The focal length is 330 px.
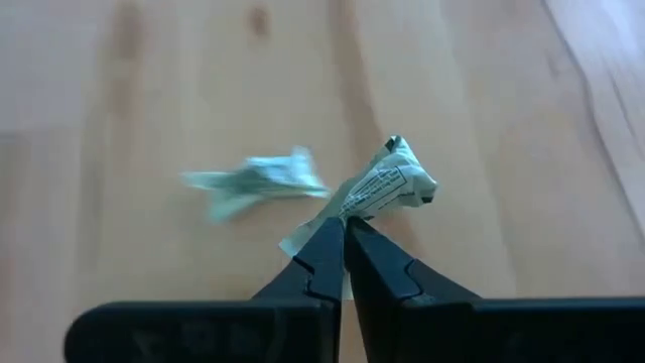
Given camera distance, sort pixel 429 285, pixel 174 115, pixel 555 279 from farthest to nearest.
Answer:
pixel 174 115 → pixel 555 279 → pixel 429 285

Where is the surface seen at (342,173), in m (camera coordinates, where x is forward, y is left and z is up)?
(0.144, -0.010, 0.003)

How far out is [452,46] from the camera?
16.0cm

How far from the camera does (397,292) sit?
0.200 ft

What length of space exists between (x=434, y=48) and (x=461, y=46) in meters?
0.013

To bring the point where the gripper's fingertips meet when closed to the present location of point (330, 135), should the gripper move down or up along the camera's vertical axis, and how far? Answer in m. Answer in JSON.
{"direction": "up", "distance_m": 0.039}

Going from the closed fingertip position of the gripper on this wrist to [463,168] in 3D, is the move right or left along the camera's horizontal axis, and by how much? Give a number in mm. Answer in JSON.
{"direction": "right", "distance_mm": 52}

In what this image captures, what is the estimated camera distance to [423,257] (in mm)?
134

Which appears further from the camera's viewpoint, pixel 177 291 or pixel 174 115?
pixel 174 115

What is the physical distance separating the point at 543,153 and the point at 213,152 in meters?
0.147

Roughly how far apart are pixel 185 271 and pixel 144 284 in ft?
0.057

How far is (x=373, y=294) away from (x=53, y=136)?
164 mm

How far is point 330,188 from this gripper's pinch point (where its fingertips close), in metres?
0.037

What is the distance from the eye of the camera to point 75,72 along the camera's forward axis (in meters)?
0.161

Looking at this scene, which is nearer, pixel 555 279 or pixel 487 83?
pixel 555 279

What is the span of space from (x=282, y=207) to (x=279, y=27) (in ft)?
0.301

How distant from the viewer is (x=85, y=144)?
151mm

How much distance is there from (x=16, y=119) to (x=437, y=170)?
0.648 ft

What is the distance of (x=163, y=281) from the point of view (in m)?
0.134

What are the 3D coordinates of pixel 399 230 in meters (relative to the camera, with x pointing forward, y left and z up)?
(0.137, -0.033, -0.021)

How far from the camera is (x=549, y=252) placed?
0.133 m

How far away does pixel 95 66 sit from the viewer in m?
0.162

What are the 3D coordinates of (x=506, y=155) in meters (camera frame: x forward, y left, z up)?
(0.145, -0.083, 0.011)

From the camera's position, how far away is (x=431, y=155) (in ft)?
0.478

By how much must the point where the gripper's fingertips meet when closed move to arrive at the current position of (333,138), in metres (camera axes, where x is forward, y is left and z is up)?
(0.040, 0.005, 0.037)

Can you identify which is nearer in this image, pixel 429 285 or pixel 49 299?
pixel 429 285

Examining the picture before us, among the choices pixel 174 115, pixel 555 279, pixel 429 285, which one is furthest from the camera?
pixel 174 115
